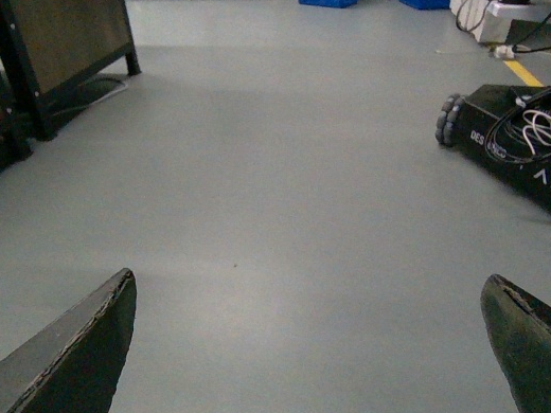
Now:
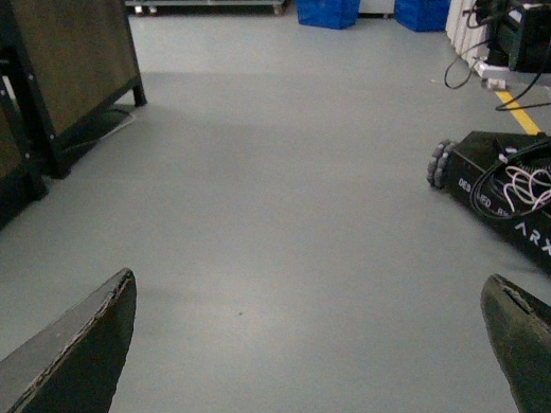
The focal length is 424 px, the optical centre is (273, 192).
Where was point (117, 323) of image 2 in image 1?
on the gripper
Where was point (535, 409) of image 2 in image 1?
on the gripper
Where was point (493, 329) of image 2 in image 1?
on the gripper
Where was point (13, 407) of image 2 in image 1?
on the gripper
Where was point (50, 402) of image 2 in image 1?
on the gripper
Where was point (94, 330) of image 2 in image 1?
on the gripper
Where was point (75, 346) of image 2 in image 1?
on the gripper
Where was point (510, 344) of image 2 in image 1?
on the gripper
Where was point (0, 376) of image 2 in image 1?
on the gripper
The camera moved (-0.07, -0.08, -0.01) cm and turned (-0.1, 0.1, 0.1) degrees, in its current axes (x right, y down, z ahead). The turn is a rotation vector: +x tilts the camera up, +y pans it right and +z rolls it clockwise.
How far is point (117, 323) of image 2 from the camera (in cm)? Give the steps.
Match in image 1: it moves with the camera, so can't triangulate
Depth by eye ~ 8.7 cm
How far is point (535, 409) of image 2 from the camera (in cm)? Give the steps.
Match in image 1: it moves with the camera, so can't triangulate
Depth by eye ~ 8.2 cm
